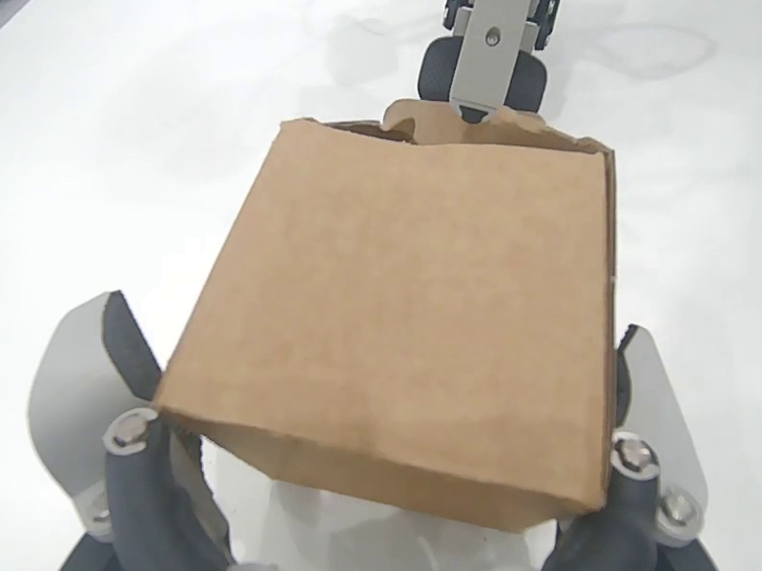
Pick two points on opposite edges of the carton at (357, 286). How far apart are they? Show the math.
Real size ~ 8.0 cm
Opposite edges: (219, 256), (613, 344)
Size in the image = sqrt((613 - 219)**2 + (344 - 256)**2) = 404 px
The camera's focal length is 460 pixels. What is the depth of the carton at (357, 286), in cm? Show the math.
Distance = focal length * real size / size in the image = 460 * 8.0 / 404 = 9.1 cm
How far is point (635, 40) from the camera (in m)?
0.255
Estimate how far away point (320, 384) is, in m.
0.080
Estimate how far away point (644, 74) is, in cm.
24.0
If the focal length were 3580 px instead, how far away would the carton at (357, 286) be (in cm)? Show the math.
Distance = focal length * real size / size in the image = 3580 * 8.0 / 404 = 70.9 cm
